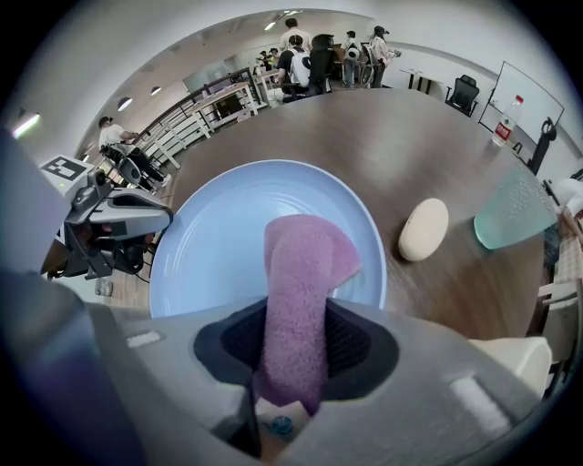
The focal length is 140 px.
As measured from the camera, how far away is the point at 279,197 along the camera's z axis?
0.163 metres

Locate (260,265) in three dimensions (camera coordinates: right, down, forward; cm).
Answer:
(-3.5, 3.8, 13.9)

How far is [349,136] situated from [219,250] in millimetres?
282

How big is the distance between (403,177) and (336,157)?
0.102m

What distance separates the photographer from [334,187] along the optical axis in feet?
0.413

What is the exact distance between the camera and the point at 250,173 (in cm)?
16.7

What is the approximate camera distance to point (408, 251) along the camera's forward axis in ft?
0.310

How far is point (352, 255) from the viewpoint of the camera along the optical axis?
0.345 feet

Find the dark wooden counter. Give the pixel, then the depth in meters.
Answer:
(410, 151), 0.175 meters

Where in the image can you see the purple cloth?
(305, 265)

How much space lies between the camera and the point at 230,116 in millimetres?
2588

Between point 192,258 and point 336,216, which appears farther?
point 192,258

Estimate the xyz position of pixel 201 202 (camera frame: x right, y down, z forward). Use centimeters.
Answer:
(-13.0, -3.8, 17.2)

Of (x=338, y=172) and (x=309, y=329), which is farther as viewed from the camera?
(x=338, y=172)

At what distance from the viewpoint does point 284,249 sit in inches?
3.84

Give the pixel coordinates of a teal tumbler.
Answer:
(513, 215)

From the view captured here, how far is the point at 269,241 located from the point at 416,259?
126 mm

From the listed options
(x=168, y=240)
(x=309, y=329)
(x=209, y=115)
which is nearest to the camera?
(x=309, y=329)

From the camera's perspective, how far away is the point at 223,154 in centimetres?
28.1

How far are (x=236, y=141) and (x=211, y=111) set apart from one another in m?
3.949

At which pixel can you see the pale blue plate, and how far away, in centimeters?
[219,246], 15.7 centimeters
